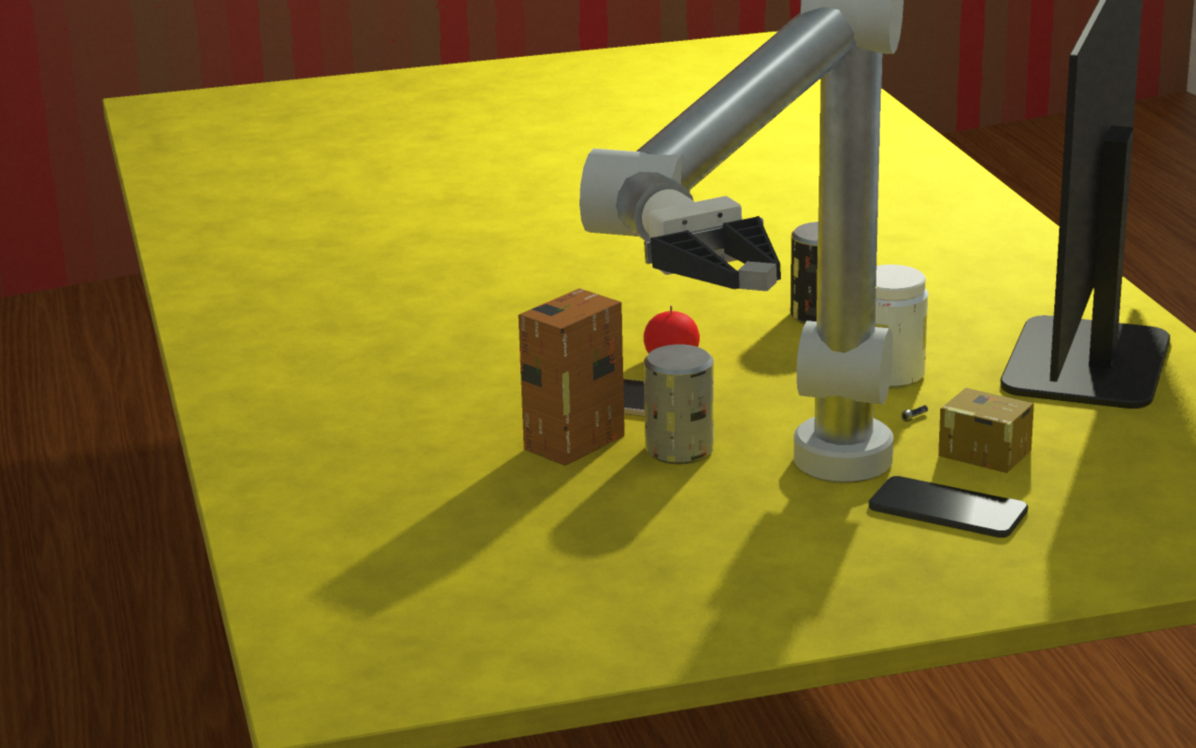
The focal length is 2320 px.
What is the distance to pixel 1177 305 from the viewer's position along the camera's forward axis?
16.906ft

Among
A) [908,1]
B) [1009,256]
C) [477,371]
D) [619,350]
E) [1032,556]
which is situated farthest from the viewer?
[908,1]

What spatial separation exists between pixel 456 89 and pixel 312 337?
993 mm

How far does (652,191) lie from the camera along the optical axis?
6.918 feet

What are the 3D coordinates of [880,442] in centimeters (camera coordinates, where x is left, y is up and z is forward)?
(-29.5, -7.2, 242.2)

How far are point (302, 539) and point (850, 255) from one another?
2.039ft

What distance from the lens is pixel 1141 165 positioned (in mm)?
5997

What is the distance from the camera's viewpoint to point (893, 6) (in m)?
2.23

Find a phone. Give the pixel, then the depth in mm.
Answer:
(948,506), 2346 mm

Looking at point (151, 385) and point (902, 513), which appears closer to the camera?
point (902, 513)

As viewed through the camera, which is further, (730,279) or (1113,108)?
(1113,108)

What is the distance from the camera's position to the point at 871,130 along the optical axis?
2.28 meters

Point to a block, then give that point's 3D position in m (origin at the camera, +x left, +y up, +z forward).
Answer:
[757, 276], at (-0.133, 0.082, 1.938)

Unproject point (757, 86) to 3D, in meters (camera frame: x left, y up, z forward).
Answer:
(-0.151, 0.272, 2.192)

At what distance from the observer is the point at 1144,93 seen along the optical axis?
21.327 feet

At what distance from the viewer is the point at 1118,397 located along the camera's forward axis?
8.420 feet

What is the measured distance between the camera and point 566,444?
8.070 ft

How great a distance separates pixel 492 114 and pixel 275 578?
1.45 meters

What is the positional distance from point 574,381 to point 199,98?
1457 mm
